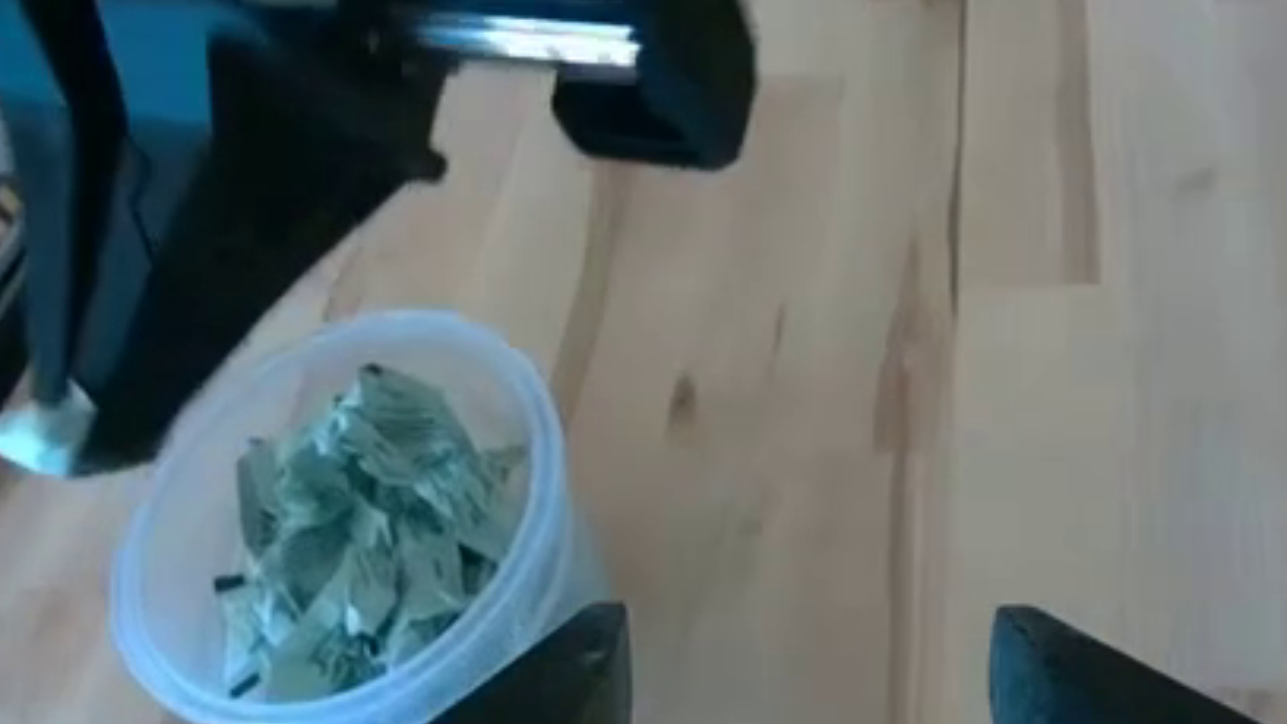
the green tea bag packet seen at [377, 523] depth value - 23 centimetres
